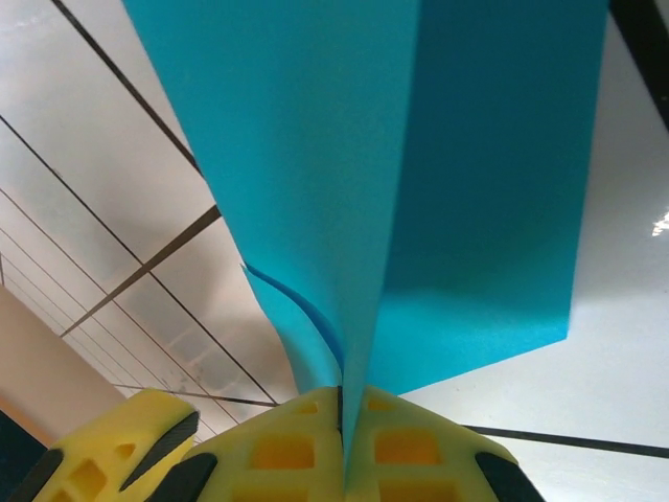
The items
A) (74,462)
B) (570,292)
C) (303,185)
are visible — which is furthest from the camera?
(74,462)

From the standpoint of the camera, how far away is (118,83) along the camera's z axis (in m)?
0.113

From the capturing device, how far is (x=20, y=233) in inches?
11.74

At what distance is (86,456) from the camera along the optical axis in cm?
12.3

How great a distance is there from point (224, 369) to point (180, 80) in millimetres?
177

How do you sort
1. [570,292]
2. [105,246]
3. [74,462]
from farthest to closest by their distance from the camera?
1. [105,246]
2. [74,462]
3. [570,292]

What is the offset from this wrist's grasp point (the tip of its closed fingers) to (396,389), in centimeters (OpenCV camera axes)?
(1.8, 0.9, 4.1)

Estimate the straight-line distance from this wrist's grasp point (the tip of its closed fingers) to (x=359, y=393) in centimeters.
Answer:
1.6

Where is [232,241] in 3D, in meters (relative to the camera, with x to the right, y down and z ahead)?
(-0.033, -0.005, 0.136)

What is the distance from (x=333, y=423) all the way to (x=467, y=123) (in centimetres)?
5.5

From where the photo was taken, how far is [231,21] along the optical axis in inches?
3.14

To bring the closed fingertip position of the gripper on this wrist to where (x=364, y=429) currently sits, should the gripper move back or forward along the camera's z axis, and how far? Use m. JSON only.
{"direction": "back", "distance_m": 0.023}

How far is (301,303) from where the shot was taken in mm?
134

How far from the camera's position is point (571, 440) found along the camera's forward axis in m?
0.106

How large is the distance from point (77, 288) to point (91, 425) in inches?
8.62

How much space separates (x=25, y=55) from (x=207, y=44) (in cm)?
8.7

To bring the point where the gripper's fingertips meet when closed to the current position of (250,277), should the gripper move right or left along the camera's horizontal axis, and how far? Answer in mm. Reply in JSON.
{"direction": "left", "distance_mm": 31}

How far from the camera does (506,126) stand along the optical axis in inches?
2.52

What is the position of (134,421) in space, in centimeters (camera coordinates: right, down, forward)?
(-6.3, 5.2, 12.9)

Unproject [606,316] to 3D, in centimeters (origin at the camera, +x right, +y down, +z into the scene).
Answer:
(5.1, 1.1, 7.7)

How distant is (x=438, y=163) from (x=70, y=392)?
712mm

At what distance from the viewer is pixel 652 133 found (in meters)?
0.055

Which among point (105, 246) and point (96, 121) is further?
point (105, 246)

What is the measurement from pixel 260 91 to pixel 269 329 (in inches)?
4.02

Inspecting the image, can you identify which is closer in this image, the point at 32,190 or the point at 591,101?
the point at 591,101

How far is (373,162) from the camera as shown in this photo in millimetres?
82

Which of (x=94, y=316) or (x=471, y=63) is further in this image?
(x=94, y=316)
